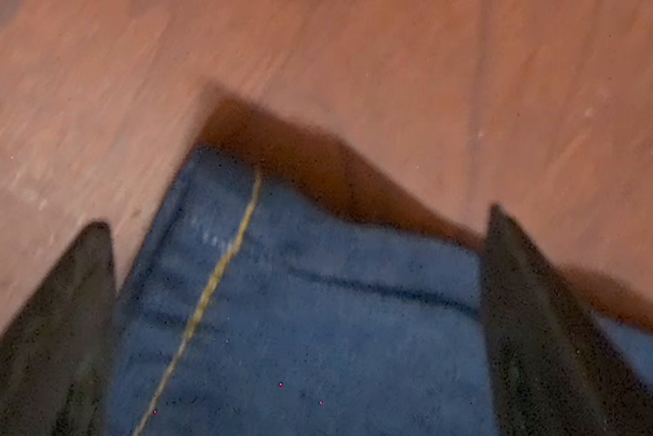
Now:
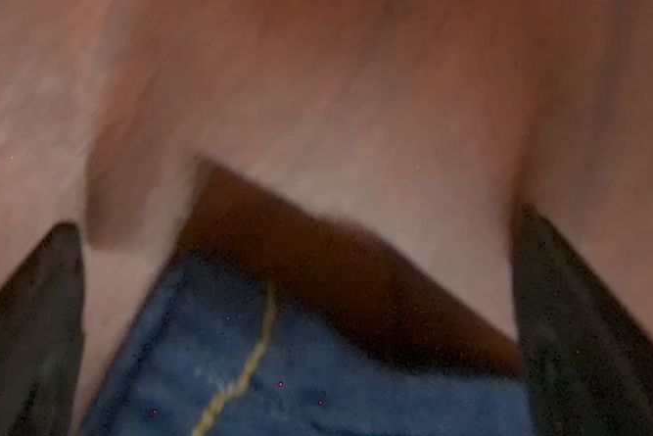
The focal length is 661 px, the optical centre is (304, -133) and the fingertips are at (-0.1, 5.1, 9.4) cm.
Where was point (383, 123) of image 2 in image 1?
[333, 46]
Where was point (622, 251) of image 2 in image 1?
[508, 133]
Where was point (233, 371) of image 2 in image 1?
[231, 229]
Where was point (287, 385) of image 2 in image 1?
[270, 238]
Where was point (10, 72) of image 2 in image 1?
[69, 20]
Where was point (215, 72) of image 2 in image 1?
[215, 13]
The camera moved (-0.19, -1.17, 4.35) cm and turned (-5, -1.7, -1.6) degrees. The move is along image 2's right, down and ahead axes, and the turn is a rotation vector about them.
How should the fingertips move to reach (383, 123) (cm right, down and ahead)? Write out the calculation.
Match in image 1: (333, 46)
Lens distortion: small
With the camera's turn undone = (333, 46) rotated by (5, 1.7, 1.6) degrees = (348, -13)
Shift in y = -13 - 123 = -136 px
Pixels from centre = -13 - (-133) = 120 px
Depth = (focal length × move down - pixels from centre × move ahead) / shift = (661 × (-1.17) - 120 × 4.35) / (-136) = (-773.37 - 522) / (-136) = -1295.37 / (-136) = 9.5 cm
Right of the camera ≈ 1.1 cm
Down from the camera ≈ 3.5 cm
From the fingertips = (right, down, depth) - fingertips = (1.1, 3.5, 9.5) - (-0.1, 5.1, 9.4) = (1.2, -1.6, 0.1) cm
Would the fingertips close on that exact spot? maybe
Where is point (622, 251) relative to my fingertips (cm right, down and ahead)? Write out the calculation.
Match in image 1: (508, 133)
Lens distortion: small
With the camera's turn undone = (508, 133) rotated by (5, 1.7, 1.6) degrees = (516, 76)
Shift in y = 76 - 251 = -175 px
Pixels from centre = 76 - (-133) = 209 px
Depth = (focal length × move down - pixels from centre × move ahead) / shift = (661 × (-1.17) - 209 × 4.35) / (-175) = (-773.37 - 909.15) / (-175) = -1682.52 / (-175) = 9.6 cm
Right of the camera ≈ 4.6 cm
Down from the camera ≈ 5.2 cm
From the fingertips = (right, down, depth) - fingertips = (4.6, 5.2, 9.6) - (-0.1, 5.1, 9.4) = (4.7, 0.1, 0.2) cm
Would the fingertips close on that exact spot? maybe
